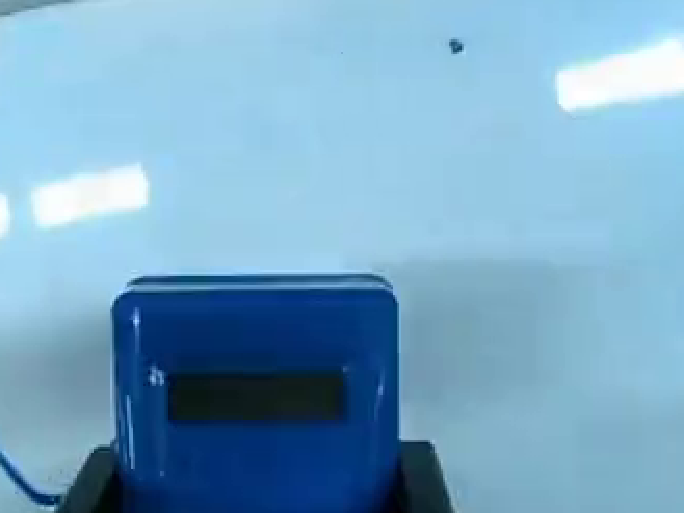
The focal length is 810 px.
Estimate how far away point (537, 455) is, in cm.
20.7
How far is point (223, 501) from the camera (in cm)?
13.5
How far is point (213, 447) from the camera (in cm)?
13.5
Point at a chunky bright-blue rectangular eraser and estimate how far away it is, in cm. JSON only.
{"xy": [256, 383], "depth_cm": 13.6}
